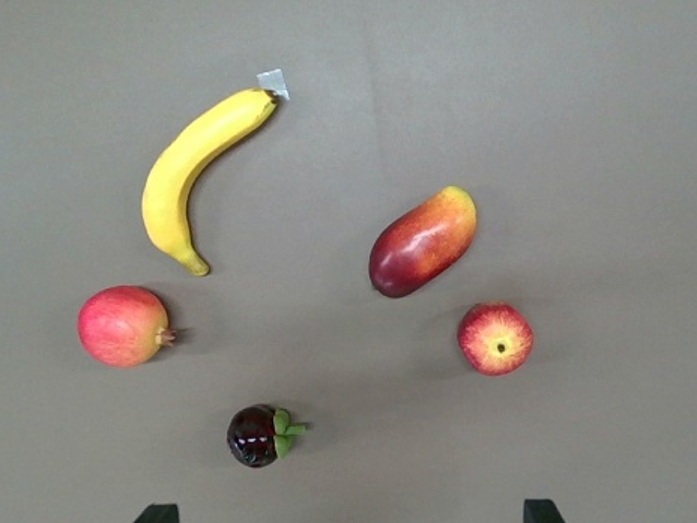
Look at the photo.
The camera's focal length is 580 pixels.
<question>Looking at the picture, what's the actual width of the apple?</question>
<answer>2.7 inches.</answer>
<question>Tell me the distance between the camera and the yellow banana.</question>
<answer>21.3 inches.</answer>
